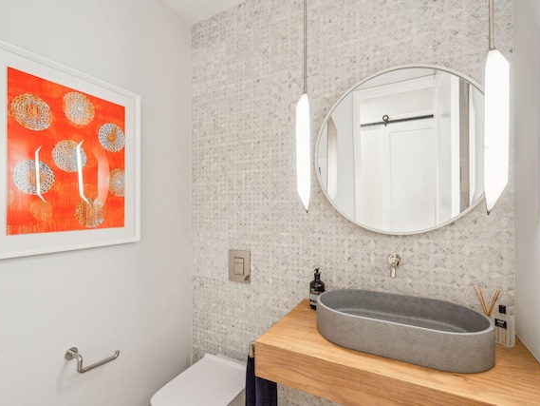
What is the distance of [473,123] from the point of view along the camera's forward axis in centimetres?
106

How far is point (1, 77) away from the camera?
88cm

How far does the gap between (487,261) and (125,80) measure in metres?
1.63

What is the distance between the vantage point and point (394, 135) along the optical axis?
3.89ft

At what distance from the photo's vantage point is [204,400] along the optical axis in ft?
4.07

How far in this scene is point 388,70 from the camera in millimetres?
1167

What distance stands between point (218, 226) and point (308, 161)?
77 centimetres

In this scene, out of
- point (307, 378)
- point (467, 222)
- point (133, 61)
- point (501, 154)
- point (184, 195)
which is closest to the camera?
point (501, 154)

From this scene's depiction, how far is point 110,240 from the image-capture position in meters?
1.22

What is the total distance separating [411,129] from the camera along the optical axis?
1.16 metres

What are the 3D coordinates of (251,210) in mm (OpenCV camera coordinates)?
(-95, 39, 1499)

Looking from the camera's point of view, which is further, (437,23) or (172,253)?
(172,253)

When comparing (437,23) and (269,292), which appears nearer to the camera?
(437,23)

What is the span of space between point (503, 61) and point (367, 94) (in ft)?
1.70

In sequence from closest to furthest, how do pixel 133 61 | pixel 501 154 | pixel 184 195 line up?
pixel 501 154 → pixel 133 61 → pixel 184 195

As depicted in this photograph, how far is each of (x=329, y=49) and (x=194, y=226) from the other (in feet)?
3.76

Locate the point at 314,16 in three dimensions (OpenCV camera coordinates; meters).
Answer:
(0.20, -0.84, 1.33)

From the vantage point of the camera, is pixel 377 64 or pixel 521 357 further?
pixel 377 64

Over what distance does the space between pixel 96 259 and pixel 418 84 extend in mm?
1459

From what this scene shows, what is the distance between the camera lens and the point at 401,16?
1.17m

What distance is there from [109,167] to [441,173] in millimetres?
1331

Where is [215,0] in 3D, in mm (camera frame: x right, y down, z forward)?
(-281, -1040, 1496)

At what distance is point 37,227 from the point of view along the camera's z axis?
98cm
